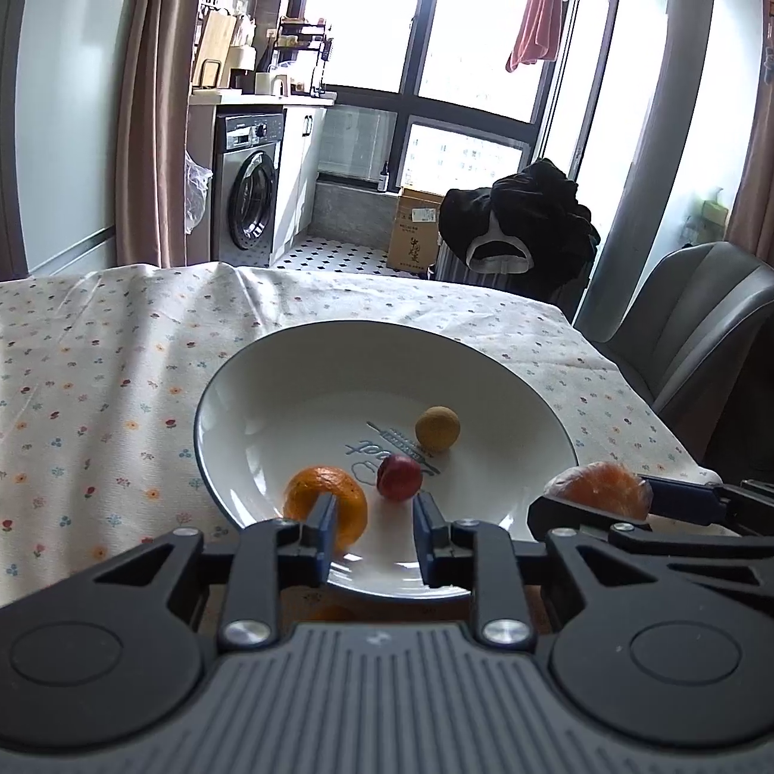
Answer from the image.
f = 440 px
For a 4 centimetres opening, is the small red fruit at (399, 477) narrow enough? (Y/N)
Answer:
Y
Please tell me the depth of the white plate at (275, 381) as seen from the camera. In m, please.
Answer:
Around 0.266 metres.
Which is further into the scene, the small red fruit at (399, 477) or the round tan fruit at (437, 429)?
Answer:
the round tan fruit
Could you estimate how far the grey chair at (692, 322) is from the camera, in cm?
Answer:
88.0 centimetres from the camera.
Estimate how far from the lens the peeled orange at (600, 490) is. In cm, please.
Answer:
Its depth is about 16.9 centimetres.
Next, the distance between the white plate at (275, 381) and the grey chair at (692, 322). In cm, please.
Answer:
Just about 106.1 centimetres.
